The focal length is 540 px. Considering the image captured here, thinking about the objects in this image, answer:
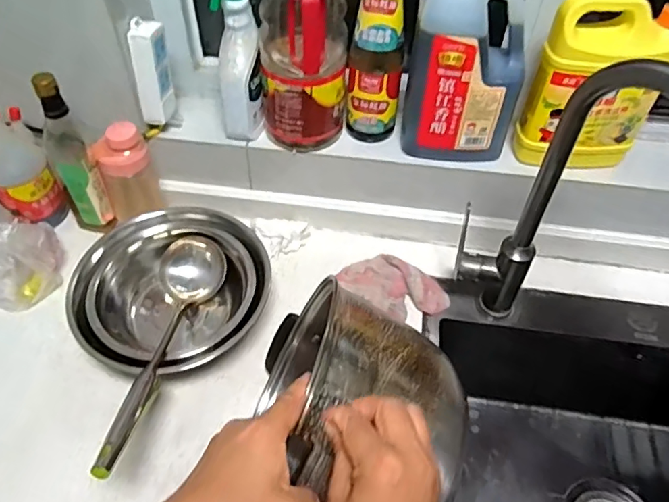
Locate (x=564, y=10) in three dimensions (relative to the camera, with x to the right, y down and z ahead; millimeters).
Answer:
(253, -267, 594)

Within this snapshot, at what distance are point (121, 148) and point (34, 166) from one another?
185 millimetres

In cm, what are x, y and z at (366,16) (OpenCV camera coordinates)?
(3.6, -27.7, 62.3)

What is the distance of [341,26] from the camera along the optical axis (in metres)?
0.643

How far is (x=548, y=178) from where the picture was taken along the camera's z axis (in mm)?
571

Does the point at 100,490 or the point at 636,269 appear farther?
the point at 636,269

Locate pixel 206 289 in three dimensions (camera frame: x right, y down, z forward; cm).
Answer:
(-17.6, 5.1, 73.1)

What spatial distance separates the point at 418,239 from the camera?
0.806 metres

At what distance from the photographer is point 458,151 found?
71.8 centimetres

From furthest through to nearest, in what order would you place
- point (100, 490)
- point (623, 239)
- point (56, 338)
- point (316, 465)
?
point (623, 239), point (56, 338), point (100, 490), point (316, 465)

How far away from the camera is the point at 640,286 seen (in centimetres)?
79.1

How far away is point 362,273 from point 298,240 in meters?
0.114

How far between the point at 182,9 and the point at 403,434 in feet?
2.065

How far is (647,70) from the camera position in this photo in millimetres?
435

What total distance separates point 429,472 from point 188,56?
647mm

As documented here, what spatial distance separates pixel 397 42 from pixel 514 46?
139 millimetres

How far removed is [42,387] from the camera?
654mm

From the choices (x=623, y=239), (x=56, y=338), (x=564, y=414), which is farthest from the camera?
(x=564, y=414)

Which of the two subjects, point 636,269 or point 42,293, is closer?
point 42,293

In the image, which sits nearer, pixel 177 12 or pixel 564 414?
pixel 177 12

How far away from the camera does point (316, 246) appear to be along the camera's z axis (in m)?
0.805

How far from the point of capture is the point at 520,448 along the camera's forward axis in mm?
829

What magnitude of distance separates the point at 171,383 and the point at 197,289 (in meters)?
0.135
